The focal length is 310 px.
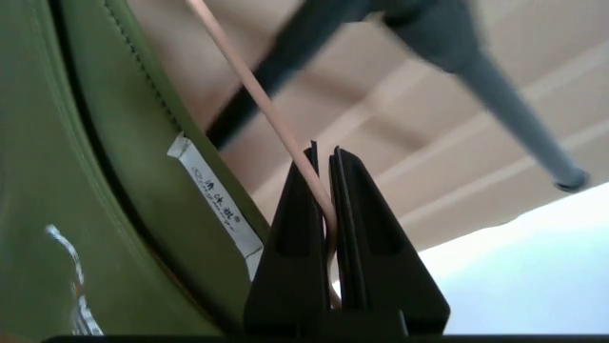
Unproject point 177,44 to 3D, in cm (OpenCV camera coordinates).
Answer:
(-14.3, -14.5, 35.2)

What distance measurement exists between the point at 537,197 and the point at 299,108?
59.0 centimetres

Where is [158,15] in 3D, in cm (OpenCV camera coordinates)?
(-15.2, -16.4, 32.3)

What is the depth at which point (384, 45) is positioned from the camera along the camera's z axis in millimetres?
387

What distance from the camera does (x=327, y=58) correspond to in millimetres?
409

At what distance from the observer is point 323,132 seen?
1.725 ft

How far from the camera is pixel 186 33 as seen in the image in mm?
343

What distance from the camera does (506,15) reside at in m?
0.38

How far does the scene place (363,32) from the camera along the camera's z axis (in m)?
0.37

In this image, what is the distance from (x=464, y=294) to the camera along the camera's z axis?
2.609 feet

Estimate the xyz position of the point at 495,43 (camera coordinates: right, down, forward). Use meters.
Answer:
(0.254, -0.169, 0.406)

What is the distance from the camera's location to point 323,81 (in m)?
0.44

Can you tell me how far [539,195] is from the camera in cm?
68.3
